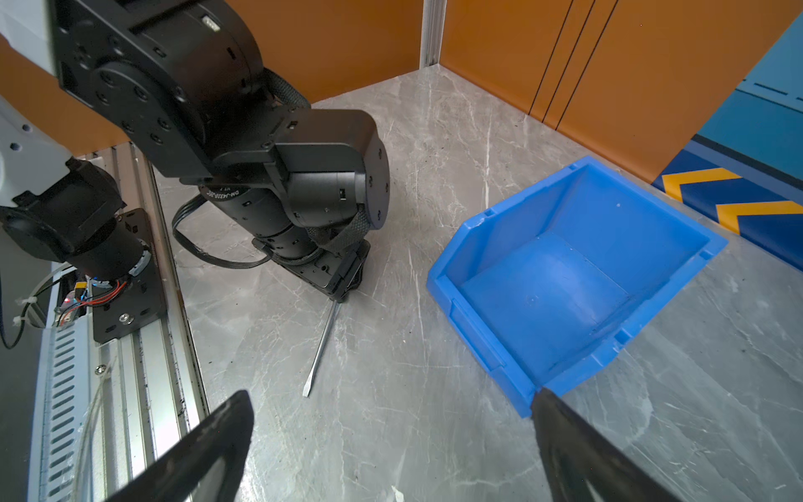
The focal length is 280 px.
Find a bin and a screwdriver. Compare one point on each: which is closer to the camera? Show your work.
Bin: at (473, 334), depth ≈ 28.1 cm
Screwdriver: at (322, 342), depth ≈ 31.5 cm
Comparison: 28.1 < 31.5
Answer: bin
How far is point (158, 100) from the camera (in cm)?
12.5
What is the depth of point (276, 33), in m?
0.576
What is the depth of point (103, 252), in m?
0.324
